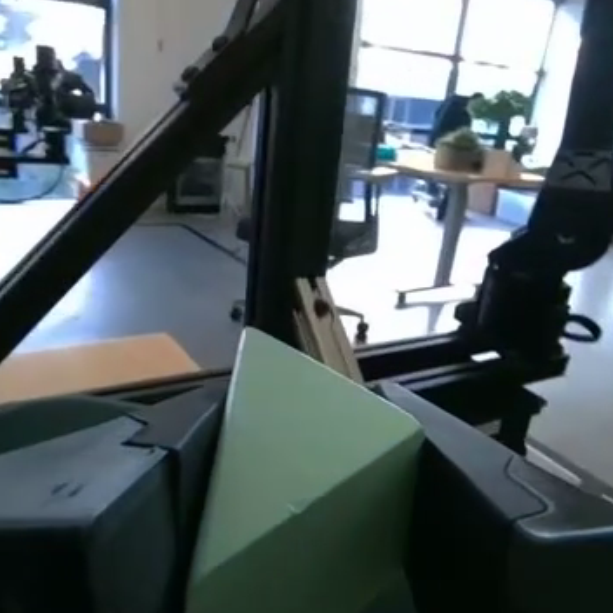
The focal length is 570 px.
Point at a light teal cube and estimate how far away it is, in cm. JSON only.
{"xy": [302, 465], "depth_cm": 8.1}
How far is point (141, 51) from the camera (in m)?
3.72
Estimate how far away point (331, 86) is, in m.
0.27
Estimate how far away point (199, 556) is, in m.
0.07
